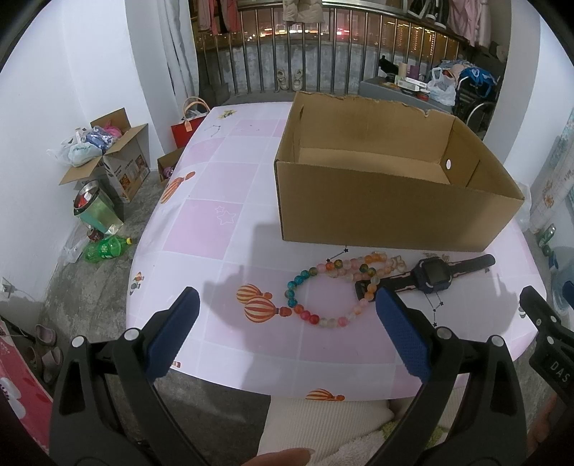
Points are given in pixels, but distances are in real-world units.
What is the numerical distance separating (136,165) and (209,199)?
1123 mm

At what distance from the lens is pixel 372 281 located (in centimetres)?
22.6

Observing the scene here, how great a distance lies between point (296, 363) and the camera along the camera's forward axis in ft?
0.596

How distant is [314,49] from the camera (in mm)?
1615

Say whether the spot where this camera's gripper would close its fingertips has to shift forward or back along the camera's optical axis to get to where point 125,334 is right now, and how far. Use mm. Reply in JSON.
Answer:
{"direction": "back", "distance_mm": 72}

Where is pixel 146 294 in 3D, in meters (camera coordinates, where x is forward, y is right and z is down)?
(0.229, -0.182, 0.084)

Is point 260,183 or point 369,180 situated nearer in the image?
point 369,180

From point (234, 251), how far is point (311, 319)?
0.121 m

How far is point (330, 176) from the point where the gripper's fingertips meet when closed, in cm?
10.1

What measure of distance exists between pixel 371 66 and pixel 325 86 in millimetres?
535

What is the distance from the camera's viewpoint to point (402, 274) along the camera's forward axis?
229mm

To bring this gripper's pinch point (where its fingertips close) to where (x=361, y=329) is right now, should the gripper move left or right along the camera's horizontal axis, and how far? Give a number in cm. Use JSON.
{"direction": "right", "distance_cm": 7.4}

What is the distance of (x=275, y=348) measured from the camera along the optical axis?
0.191 m

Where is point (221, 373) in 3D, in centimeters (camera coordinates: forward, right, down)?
(17.5, -6.6, 14.4)

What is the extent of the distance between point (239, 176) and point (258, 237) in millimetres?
134

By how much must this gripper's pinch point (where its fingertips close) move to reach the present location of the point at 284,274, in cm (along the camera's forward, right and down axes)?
(11.0, -0.5, 1.6)

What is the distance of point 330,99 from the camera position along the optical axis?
316mm

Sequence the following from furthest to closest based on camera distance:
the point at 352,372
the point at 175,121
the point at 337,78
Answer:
the point at 337,78
the point at 175,121
the point at 352,372

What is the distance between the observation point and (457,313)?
0.191 meters

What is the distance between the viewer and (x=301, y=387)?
0.167 m

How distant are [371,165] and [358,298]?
0.241 m

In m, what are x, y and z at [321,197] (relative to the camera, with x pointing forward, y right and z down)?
(0.203, 0.030, -0.029)

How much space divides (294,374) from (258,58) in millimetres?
2451

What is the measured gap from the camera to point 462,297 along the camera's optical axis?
20.2 cm

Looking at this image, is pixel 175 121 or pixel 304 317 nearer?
pixel 304 317

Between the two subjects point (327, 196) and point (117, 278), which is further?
point (117, 278)

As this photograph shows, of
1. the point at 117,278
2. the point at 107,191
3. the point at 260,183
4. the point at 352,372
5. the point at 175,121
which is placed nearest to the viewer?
the point at 352,372
